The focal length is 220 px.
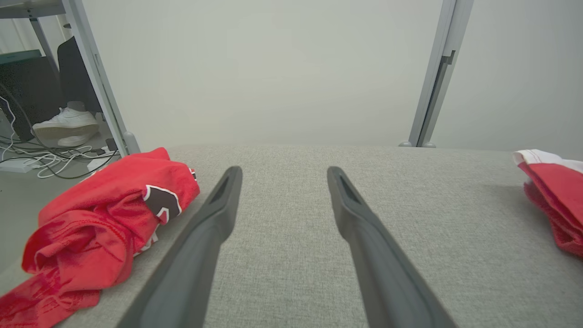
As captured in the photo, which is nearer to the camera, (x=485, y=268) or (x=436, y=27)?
(x=485, y=268)

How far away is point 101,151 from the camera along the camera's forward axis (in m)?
1.137

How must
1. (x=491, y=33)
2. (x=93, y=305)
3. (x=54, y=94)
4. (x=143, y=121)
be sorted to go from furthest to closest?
(x=54, y=94) > (x=143, y=121) > (x=491, y=33) > (x=93, y=305)

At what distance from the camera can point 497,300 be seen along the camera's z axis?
16.2cm

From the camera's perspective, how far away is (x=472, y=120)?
0.623m

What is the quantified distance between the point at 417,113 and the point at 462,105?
0.118m

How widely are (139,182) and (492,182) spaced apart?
0.411 metres

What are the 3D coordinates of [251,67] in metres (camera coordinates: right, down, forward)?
(-0.114, -0.257, 0.631)

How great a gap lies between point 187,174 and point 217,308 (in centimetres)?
13.0

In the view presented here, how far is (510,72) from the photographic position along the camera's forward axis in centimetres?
54.9

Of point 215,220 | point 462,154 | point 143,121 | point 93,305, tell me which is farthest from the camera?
point 143,121

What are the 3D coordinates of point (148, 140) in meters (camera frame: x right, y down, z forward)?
(-0.523, -0.063, 0.808)

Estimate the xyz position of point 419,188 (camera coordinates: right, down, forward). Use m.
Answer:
(0.161, 0.039, 0.279)

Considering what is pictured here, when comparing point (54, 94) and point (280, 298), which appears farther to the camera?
point (54, 94)

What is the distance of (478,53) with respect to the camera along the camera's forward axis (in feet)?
1.776

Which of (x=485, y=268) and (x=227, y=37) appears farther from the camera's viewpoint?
(x=227, y=37)

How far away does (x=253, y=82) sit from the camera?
652mm

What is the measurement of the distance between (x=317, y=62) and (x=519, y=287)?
577 millimetres

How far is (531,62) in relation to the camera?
530 millimetres

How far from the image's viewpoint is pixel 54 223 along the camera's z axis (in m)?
0.183

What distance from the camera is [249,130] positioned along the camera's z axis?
0.730 meters

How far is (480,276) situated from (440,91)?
0.567m

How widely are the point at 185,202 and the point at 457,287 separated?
25.1 centimetres
